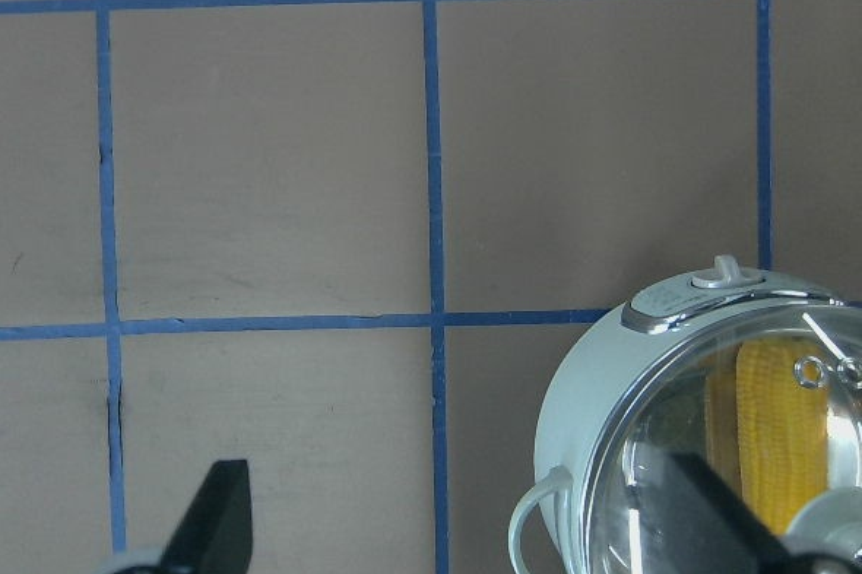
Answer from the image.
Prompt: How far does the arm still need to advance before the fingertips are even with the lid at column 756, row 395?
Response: About 24.6 cm

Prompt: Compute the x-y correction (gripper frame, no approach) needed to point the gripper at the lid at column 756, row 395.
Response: Right 20.6 cm, down 7.0 cm

